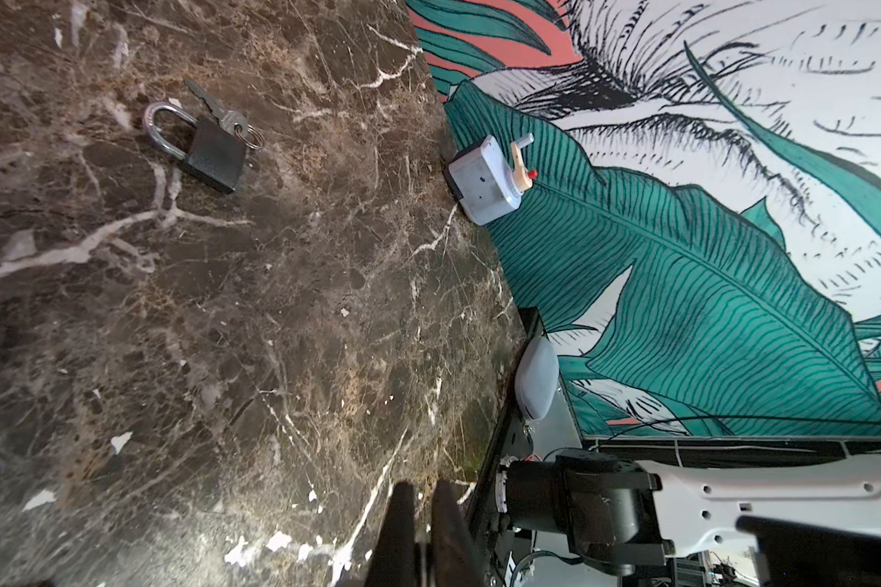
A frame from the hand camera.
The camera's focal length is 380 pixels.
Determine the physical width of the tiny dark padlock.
Roughly 31 mm.

